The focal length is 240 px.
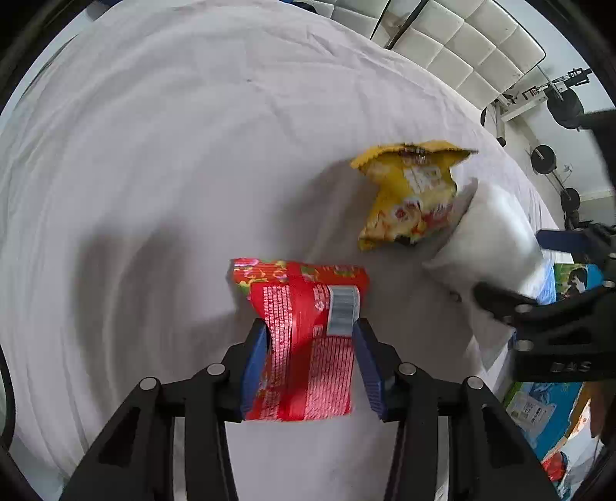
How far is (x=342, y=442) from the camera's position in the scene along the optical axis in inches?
4.77

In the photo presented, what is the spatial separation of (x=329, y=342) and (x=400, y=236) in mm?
72

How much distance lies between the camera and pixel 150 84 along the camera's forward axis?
0.328 feet

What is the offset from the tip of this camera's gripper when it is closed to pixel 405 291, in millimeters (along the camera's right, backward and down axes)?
(59, -4, -16)

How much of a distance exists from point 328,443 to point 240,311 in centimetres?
10.4

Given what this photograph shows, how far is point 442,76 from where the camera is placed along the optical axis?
50.7 centimetres

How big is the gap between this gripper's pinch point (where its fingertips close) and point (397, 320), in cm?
5.4

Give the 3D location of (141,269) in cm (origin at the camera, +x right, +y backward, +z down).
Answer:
(-8.6, -10.1, 0.5)

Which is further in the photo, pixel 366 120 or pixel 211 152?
pixel 366 120

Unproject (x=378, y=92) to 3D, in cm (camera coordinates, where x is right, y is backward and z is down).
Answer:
(5.2, -13.7, -12.3)

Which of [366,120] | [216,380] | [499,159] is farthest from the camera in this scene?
[499,159]

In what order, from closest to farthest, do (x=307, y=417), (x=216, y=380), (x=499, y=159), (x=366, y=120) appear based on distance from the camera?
(x=216, y=380), (x=307, y=417), (x=366, y=120), (x=499, y=159)

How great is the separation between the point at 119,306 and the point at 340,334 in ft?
0.395

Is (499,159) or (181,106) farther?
(499,159)

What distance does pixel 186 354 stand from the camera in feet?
0.345

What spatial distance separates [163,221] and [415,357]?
16.8 centimetres

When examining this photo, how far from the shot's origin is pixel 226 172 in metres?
0.113

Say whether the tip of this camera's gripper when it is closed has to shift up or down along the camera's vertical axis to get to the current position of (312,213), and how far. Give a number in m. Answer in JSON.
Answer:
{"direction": "up", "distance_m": 0.059}

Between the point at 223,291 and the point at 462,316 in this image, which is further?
the point at 462,316

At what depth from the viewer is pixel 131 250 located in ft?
0.328

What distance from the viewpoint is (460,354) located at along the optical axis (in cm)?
14.0

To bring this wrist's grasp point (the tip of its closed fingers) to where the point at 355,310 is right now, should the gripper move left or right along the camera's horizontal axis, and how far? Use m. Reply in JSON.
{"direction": "right", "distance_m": 0.024}

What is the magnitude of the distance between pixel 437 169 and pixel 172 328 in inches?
6.94

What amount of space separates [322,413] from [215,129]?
0.539 feet

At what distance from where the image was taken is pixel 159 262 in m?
0.104

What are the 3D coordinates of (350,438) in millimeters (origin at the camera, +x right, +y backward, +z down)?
(29, -122, 118)

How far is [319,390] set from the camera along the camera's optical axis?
0.106 m
